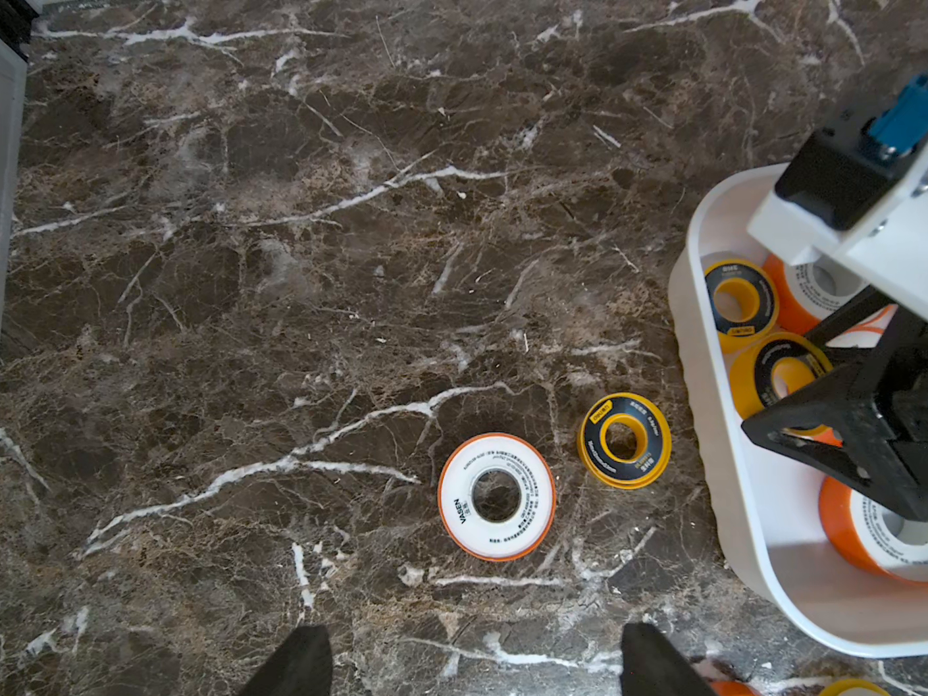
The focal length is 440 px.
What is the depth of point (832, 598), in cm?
25.9
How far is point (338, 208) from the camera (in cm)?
33.9
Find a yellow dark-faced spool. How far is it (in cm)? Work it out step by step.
Pixel: (628, 409)
Endpoints: (584, 418), (667, 463)
Size in pixels = sqrt((667 - 584)^2 + (463 - 418)^2) = 94 px
Actual size: about 5.7 cm
Distance = focal length * actual size / size in pixels = 440 * 5.7 / 94 = 26.7 cm
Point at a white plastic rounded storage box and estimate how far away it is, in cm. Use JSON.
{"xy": [786, 563], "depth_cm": 27.3}
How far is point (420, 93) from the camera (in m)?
0.356
